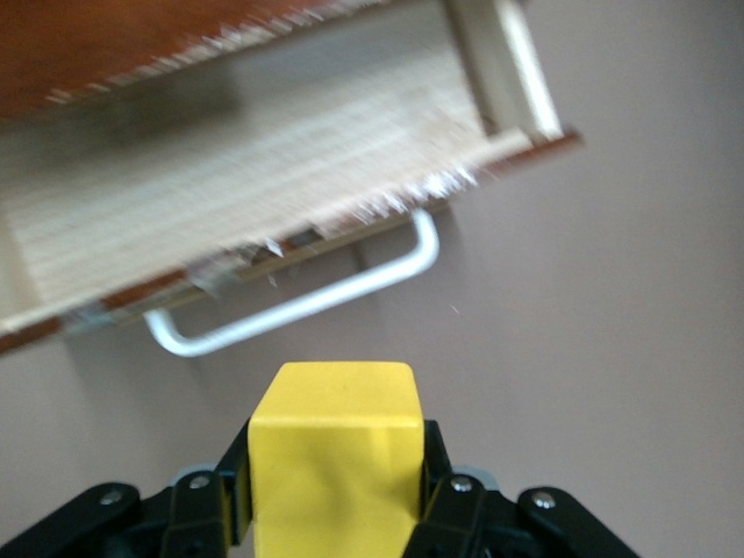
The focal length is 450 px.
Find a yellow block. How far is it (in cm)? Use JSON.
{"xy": [337, 427], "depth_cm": 13.1}
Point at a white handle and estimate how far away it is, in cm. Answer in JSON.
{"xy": [412, 264], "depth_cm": 25.8}
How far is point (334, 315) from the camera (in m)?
0.41
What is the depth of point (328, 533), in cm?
13.5
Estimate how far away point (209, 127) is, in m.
0.28
